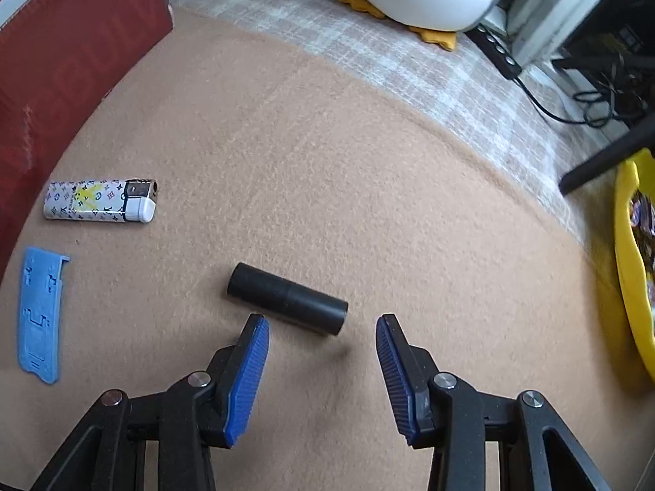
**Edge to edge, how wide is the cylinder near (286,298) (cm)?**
Around 1.6 centimetres.

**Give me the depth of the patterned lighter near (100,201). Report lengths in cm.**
Around 13.0 centimetres.

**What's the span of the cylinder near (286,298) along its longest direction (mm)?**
Around 53 millimetres.

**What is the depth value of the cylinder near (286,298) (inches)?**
Around 5.0 inches.

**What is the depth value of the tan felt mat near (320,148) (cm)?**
Around 16.0 centimetres.

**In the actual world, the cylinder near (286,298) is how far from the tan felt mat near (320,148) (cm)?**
Around 8.3 centimetres.

